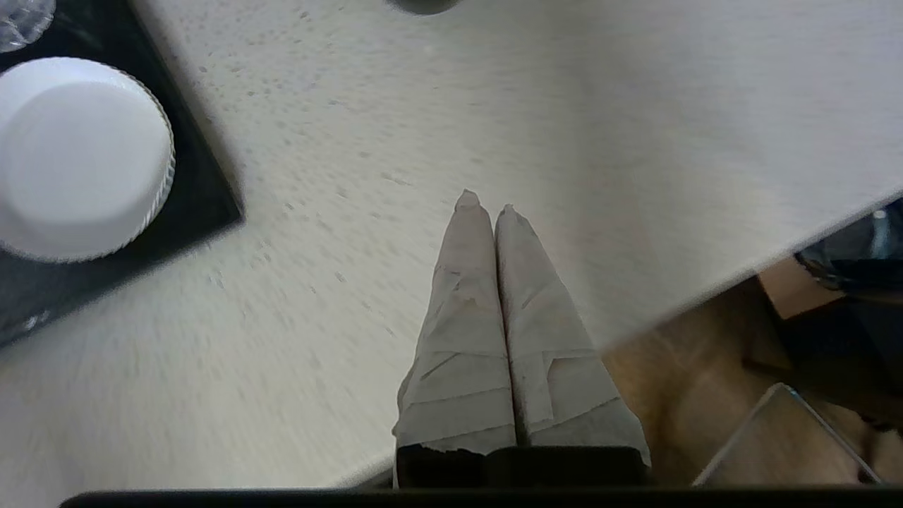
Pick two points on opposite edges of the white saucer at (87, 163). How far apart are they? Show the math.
Real size ≈ 9.8 cm
Opposite edges: (87, 60), (87, 259)
Apparent size = 259 - 60 = 199 px
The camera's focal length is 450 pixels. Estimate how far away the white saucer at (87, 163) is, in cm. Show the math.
Distance from the camera = focal length · real size / apparent size = 450 · 9.8 / 199 = 22.2 cm
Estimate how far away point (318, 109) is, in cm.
24.7
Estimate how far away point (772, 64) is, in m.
0.279
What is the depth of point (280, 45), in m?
0.245
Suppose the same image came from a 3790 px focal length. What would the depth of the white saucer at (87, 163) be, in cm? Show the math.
Distance from the camera = focal length · real size / apparent size = 3790 · 9.8 / 199 = 186.6 cm
